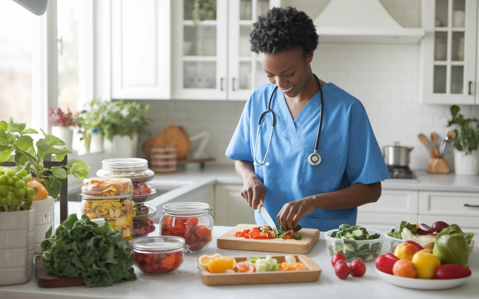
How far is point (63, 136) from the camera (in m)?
2.73
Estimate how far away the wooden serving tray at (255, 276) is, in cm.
100.2
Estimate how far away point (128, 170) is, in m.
1.29
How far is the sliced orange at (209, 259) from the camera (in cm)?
105.4
